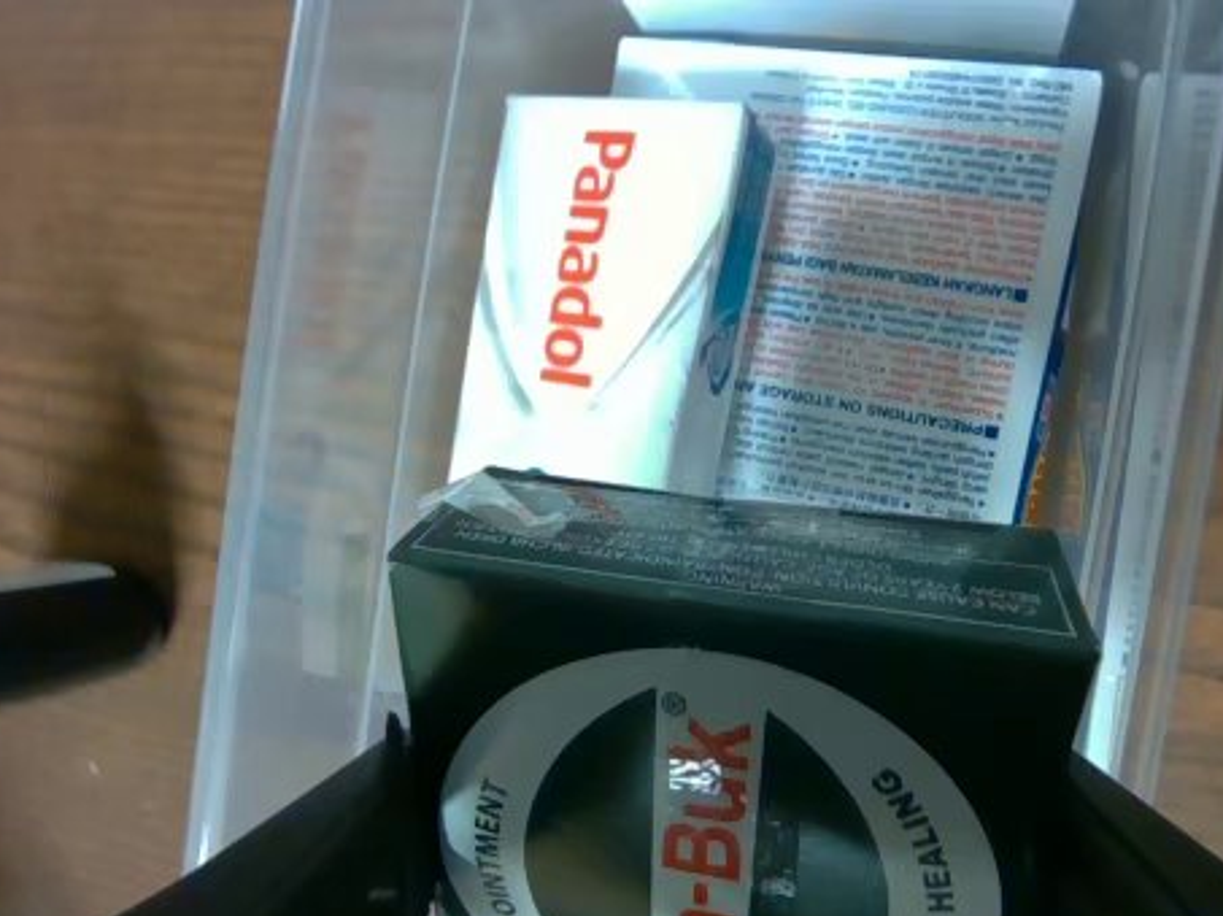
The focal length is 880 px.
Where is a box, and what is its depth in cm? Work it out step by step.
Location: (749, 690)
Endpoints: (414, 721), (1075, 721)
Apparent size = 1075 − 414 = 661 px
True size ≈ 6.1 cm
Distance = focal length × true size ÷ apparent size = 880 × 6.1 ÷ 661 = 8.1 cm
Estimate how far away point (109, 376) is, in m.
0.26
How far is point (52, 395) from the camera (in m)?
0.27
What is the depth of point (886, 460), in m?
0.17
